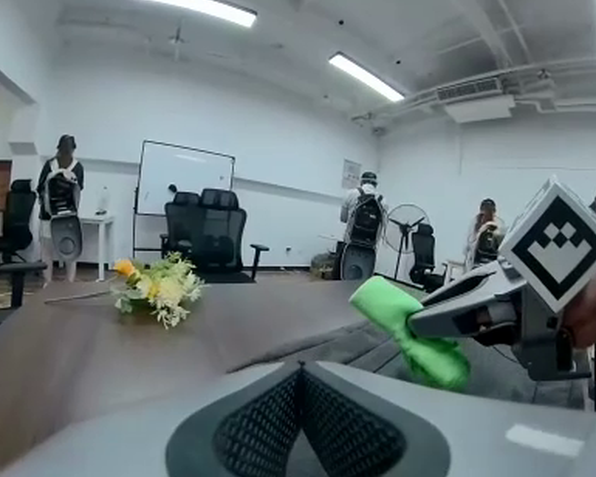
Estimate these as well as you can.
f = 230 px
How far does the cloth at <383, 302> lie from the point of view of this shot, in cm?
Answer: 23.6 cm
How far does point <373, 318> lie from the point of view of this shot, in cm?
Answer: 23.7 cm
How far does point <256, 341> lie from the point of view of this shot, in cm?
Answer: 37.4 cm
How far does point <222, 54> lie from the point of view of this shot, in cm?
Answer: 262.3 cm
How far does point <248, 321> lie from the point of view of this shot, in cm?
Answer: 44.5 cm
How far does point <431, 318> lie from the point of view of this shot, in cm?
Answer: 19.7 cm
